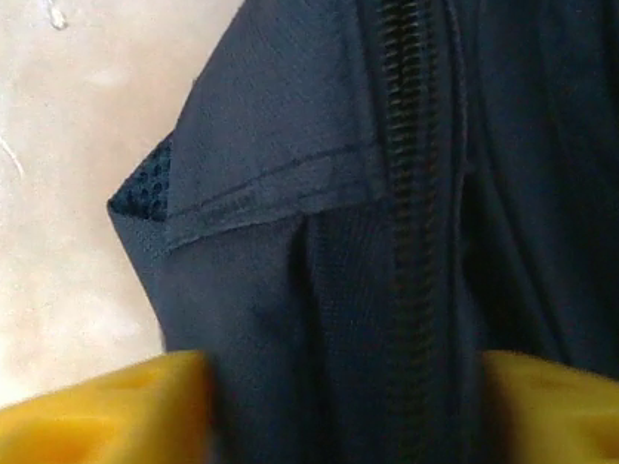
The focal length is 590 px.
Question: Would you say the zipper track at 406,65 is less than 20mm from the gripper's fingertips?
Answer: no

